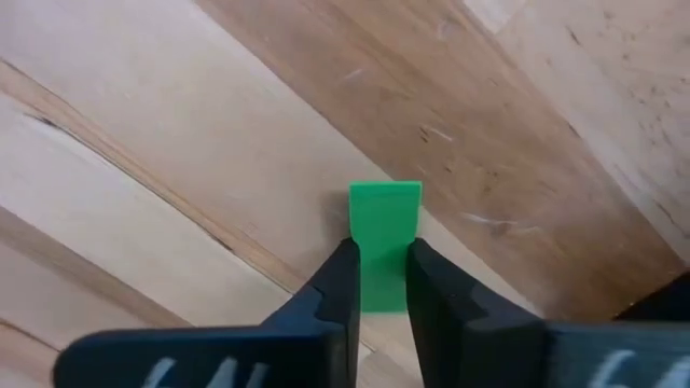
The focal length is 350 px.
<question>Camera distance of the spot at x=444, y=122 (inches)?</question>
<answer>3.7</answer>
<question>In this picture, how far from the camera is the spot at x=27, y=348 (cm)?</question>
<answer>13.0</answer>
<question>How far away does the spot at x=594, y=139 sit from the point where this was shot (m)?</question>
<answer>0.096</answer>
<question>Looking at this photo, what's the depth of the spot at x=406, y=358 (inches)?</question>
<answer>5.2</answer>
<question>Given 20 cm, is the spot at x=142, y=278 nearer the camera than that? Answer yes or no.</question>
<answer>Yes.</answer>
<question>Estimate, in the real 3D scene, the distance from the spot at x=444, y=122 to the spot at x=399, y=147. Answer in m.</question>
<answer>0.014</answer>
